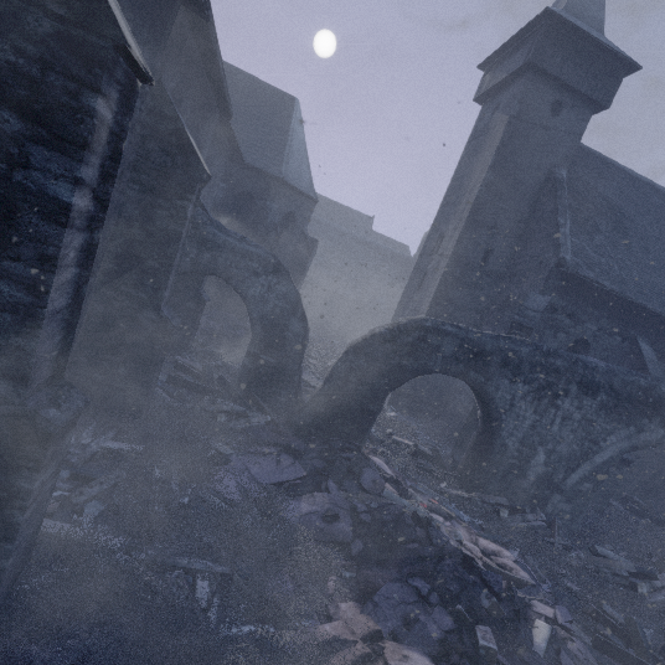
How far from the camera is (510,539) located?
29.2 feet

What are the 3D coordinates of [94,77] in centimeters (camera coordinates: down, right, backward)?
(-173, -161, -264)

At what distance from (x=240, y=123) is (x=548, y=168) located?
46.4ft

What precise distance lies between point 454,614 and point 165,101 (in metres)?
8.84

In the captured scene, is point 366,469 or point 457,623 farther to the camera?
point 366,469

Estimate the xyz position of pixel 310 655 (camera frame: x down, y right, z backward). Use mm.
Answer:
(3525, -241, -4362)

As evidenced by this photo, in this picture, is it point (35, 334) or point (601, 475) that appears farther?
point (601, 475)

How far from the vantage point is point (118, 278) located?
6926 mm

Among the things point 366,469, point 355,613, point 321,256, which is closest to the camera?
point 355,613

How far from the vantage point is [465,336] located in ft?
30.9

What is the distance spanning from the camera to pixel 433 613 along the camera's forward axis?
17.7 ft

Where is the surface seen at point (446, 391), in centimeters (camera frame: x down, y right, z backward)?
(240, 462, -1634)

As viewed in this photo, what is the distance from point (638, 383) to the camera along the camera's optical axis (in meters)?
9.98

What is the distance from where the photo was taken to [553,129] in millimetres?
15118

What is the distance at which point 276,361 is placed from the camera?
10.2 metres

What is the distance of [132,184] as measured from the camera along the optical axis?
663 centimetres

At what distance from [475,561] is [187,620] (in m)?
4.69

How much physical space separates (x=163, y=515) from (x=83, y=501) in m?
1.01

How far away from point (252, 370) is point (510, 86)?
1502 centimetres

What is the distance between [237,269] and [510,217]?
1121cm

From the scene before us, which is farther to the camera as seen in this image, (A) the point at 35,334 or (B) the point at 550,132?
(B) the point at 550,132

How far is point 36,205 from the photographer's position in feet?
9.03

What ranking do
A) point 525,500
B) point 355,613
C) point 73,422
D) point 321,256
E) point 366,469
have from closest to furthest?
point 73,422 < point 355,613 < point 366,469 < point 525,500 < point 321,256
